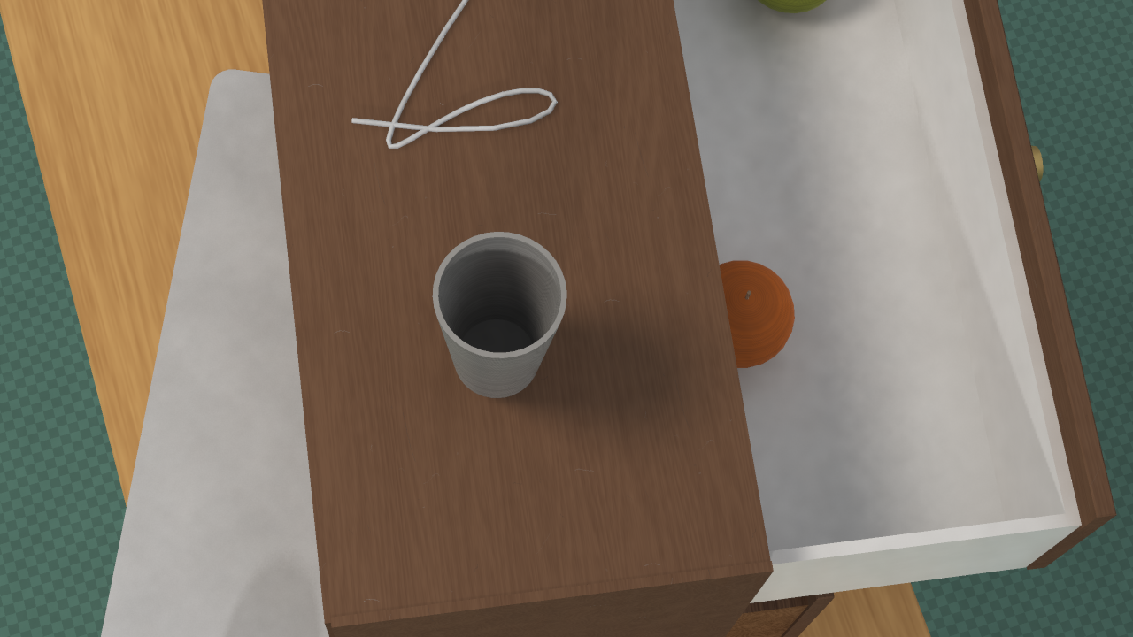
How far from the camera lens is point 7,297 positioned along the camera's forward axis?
2437mm

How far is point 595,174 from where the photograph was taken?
1185 millimetres

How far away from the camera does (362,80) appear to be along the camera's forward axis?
1.20m

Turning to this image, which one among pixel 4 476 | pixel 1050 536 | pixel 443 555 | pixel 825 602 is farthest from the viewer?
pixel 4 476

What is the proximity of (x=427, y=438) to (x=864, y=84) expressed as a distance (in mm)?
452

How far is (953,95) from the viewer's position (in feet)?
4.25

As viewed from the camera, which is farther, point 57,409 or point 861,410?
point 57,409

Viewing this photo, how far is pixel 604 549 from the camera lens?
1111mm

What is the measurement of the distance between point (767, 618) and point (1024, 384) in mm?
249

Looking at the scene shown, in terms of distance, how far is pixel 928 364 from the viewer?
1.32m

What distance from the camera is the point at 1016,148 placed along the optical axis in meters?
1.21

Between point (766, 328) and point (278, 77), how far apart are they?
1.131 feet

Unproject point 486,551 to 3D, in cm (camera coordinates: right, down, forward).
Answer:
(-4.5, 13.1, 110.7)

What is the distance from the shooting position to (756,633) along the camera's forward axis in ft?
4.55

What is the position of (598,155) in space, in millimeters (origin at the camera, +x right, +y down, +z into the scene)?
(19, -98, 1189)

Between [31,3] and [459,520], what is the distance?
2.235 ft
